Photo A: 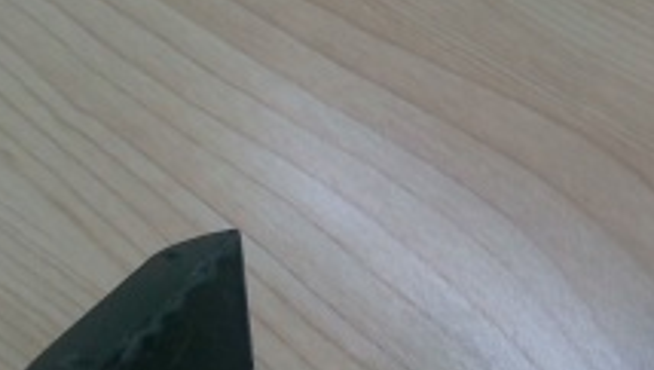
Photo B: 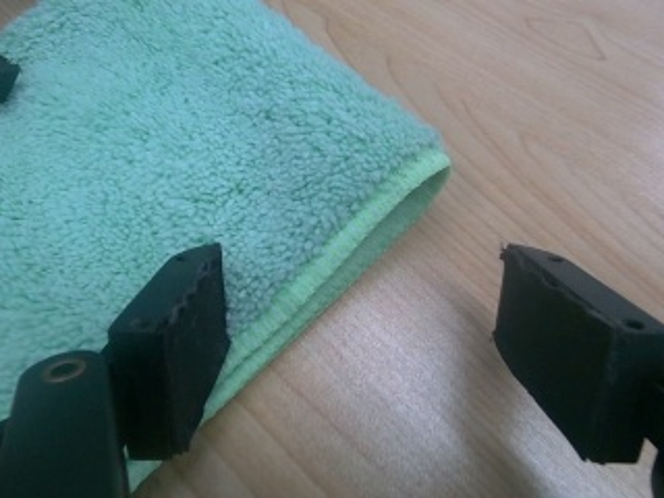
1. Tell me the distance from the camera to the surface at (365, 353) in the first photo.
122mm
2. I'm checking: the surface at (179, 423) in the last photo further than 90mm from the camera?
No
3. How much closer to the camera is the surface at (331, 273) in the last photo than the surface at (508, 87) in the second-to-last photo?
57mm
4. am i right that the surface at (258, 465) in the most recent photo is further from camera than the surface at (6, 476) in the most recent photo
Yes
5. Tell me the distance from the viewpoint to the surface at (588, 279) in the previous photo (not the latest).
118mm
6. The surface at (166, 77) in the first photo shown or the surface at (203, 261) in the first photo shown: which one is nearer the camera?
The surface at (203, 261) in the first photo shown
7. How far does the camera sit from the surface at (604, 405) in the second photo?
65mm
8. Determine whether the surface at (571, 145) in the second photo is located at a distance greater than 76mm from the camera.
Yes
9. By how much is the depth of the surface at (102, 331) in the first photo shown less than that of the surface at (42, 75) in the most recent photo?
50mm
